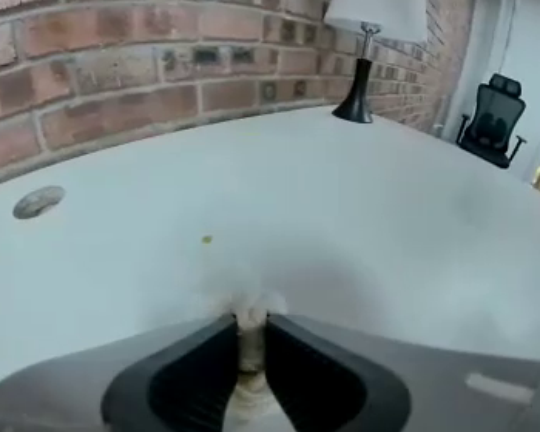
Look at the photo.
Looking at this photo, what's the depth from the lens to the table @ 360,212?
The depth is 220 mm.
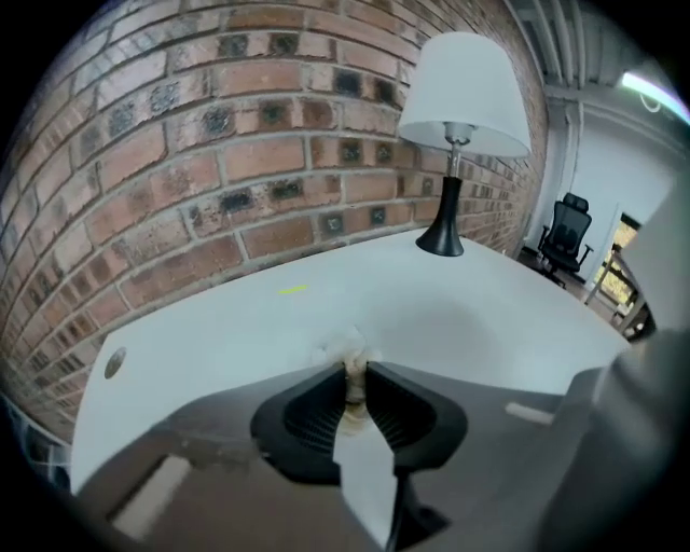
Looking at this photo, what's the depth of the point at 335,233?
The depth is 292 mm.
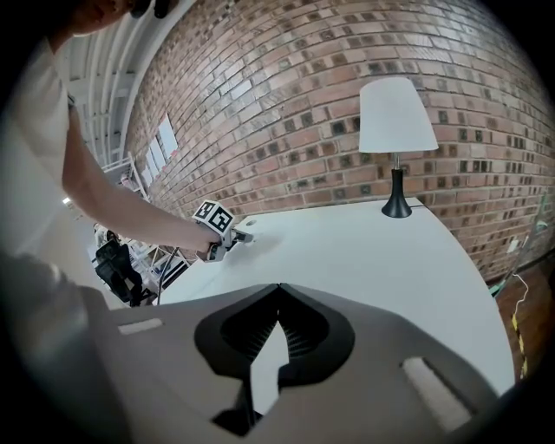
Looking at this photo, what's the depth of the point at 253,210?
The depth is 719 mm.
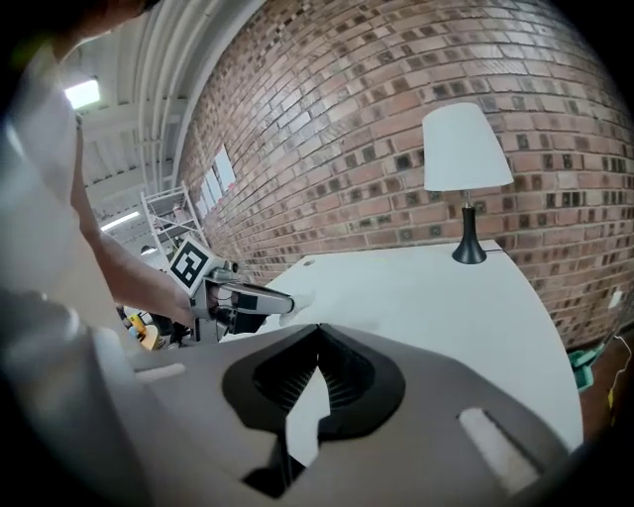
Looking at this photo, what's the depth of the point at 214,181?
The depth is 1085 mm.
